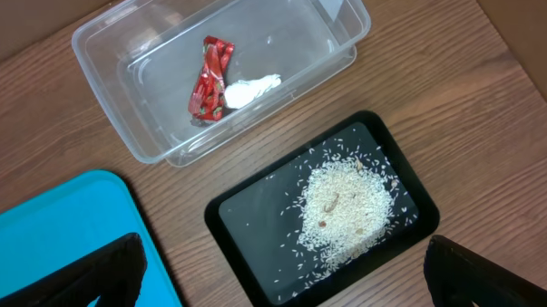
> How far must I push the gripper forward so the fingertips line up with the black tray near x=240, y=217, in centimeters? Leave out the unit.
26.7
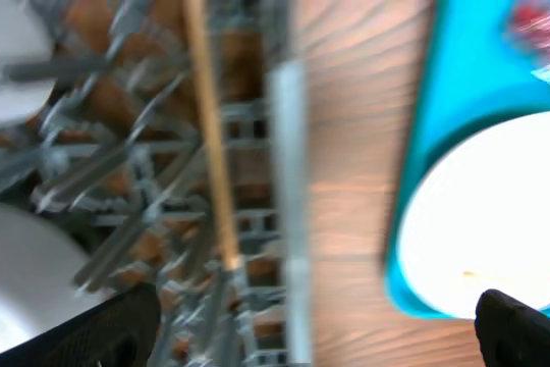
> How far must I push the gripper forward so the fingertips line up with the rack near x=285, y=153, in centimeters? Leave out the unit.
5.5
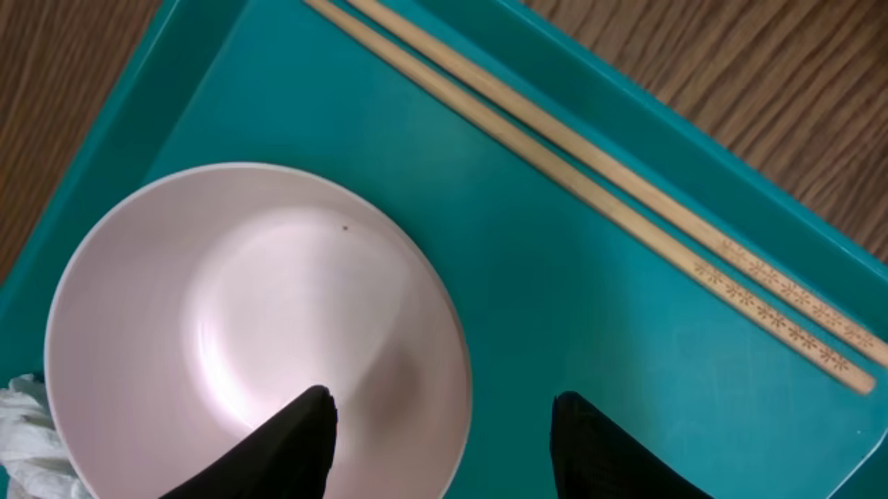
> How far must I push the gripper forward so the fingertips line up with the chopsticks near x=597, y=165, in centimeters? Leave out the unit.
7.5
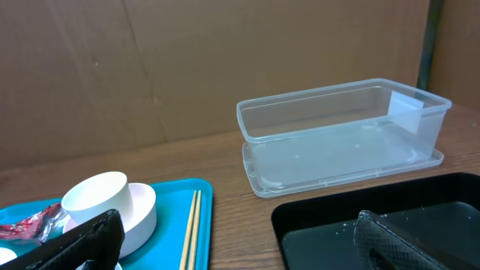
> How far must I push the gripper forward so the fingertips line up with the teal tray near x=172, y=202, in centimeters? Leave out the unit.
25.1
